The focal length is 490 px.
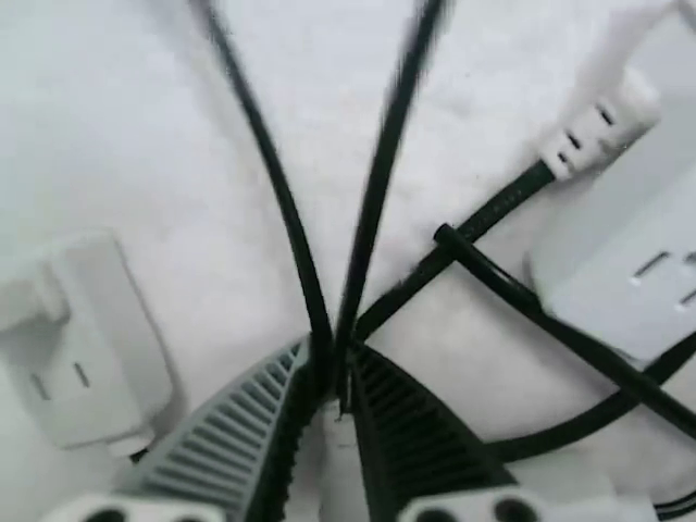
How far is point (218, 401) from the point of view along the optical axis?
0.097m

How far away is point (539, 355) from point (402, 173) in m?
0.057

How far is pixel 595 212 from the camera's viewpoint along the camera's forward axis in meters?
0.094

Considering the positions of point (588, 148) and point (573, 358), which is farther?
point (573, 358)

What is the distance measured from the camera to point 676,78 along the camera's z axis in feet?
0.289

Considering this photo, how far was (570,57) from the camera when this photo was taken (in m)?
0.100

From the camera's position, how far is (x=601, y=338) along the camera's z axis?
0.097 metres

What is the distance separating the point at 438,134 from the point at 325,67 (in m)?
0.028

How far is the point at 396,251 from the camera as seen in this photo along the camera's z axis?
117mm

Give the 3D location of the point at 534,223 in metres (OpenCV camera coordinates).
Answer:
(0.041, -0.009, 0.110)

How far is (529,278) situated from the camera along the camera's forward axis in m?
0.115

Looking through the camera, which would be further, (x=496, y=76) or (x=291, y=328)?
(x=291, y=328)

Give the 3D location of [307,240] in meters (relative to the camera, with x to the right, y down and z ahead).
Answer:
(-0.010, -0.005, 0.117)

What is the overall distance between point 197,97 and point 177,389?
7.7 cm

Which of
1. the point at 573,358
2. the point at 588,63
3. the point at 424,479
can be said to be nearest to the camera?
the point at 424,479

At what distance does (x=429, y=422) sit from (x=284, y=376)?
0.033m

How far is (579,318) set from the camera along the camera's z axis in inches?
3.78

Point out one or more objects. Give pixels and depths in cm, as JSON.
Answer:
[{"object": "outlet socket", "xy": [76, 348], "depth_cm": 11.0}]
